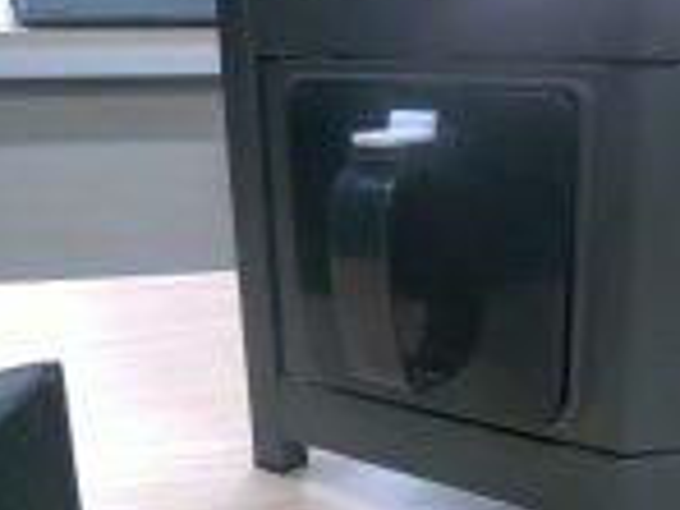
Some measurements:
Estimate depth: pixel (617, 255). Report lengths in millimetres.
207 millimetres
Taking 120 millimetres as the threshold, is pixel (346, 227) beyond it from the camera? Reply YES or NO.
YES
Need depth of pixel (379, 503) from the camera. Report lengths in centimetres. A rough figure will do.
27 centimetres
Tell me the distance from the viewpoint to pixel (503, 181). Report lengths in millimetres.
221 millimetres
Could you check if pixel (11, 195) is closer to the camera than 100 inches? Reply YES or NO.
YES
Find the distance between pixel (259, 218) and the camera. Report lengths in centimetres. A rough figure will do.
27 centimetres
